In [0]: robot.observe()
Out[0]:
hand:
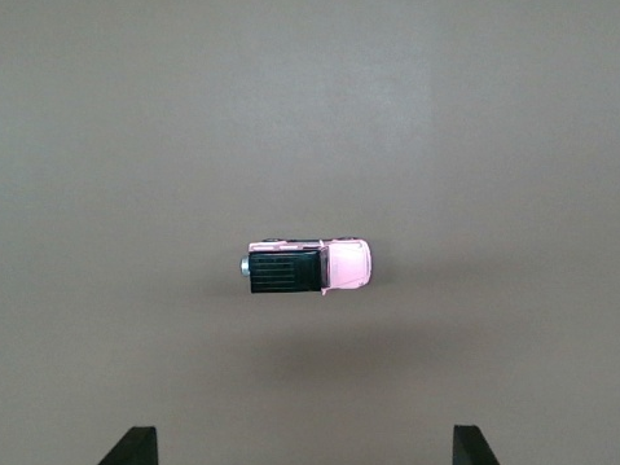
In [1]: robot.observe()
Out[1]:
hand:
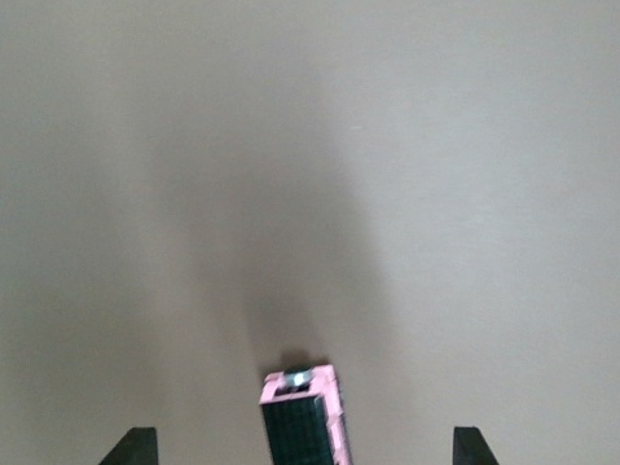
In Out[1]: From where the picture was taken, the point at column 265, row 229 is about 14.2 inches away.
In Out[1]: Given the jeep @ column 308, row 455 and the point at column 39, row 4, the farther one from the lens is the point at column 39, row 4.
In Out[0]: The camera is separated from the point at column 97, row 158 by 21.5 inches.
